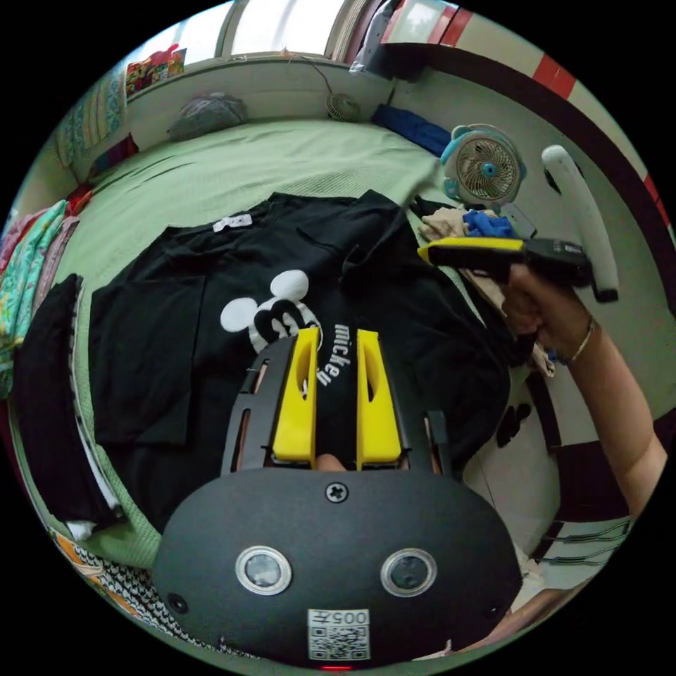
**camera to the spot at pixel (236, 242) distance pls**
0.324 meters

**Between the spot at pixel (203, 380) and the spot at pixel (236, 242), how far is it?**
0.265 meters

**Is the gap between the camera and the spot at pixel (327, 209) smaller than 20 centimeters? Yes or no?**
no

